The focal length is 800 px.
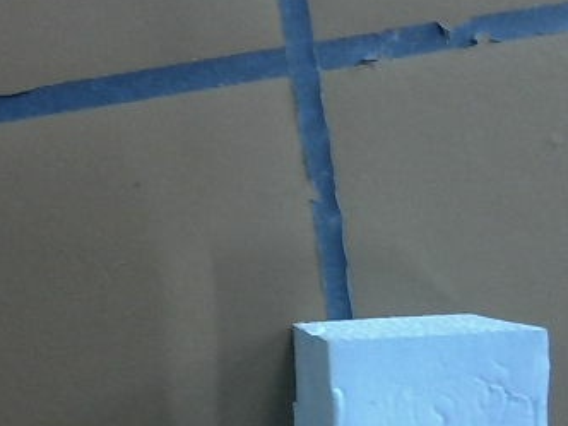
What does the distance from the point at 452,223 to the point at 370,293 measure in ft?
0.119

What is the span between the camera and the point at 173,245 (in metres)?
0.262

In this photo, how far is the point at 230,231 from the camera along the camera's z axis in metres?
0.264

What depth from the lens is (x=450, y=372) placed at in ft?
0.682

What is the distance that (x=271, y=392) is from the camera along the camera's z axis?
0.861ft

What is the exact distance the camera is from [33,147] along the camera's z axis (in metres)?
0.258

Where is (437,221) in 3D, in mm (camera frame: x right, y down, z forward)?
(51, 3, 271)

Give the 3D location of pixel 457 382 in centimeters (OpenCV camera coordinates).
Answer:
(4.5, 4.4, 20.8)

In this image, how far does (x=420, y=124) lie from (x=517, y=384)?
98mm

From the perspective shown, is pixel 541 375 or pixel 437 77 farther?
pixel 437 77

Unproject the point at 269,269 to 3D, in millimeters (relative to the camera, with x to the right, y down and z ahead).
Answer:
(-5, 19, 265)

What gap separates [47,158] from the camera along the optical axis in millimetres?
259

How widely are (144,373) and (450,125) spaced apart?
0.432 feet

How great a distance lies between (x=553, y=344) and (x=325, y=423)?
10.1 centimetres

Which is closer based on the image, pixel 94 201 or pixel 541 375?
pixel 541 375

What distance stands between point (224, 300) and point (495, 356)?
92 mm

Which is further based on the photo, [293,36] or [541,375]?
[293,36]

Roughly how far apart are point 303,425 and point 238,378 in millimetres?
30

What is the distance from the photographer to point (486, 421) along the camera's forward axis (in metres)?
0.208

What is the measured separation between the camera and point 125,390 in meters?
0.258

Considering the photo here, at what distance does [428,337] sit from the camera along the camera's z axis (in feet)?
0.681
